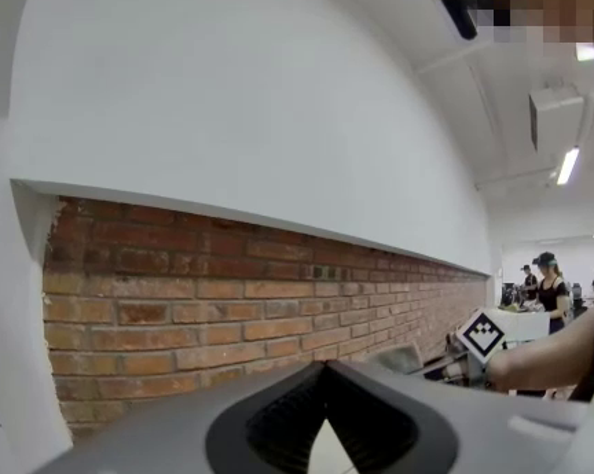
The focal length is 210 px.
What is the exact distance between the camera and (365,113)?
29.70 inches

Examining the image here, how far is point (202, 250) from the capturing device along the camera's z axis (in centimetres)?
49.9

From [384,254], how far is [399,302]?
0.292 meters

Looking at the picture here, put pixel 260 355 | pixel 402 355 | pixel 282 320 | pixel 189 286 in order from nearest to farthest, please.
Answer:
1. pixel 402 355
2. pixel 189 286
3. pixel 260 355
4. pixel 282 320

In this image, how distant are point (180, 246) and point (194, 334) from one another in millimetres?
215

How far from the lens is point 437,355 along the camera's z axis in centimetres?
126.2

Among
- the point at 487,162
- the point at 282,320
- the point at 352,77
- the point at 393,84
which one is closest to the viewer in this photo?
the point at 282,320

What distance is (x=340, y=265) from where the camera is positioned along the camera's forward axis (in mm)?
760

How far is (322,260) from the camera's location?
0.714 meters

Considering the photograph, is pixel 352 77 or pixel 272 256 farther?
pixel 352 77

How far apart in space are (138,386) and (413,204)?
1.182 metres

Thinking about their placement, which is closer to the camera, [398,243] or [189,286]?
[189,286]

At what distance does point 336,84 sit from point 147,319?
0.918 metres

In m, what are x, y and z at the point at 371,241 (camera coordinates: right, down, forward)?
(0.247, 0.010, 0.656)

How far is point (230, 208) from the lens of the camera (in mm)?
404

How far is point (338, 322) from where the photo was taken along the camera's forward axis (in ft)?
2.342

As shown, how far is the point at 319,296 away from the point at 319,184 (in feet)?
1.207

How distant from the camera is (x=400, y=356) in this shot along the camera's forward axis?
0.299m

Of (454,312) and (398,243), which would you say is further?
(454,312)

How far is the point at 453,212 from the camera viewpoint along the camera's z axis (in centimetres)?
136.9

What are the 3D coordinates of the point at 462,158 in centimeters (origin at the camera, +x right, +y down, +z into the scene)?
(201.8, -104.8, 208.0)

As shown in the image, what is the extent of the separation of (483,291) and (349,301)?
382.9cm

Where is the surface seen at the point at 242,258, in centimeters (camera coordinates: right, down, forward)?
(-14.8, 5.8, 55.4)
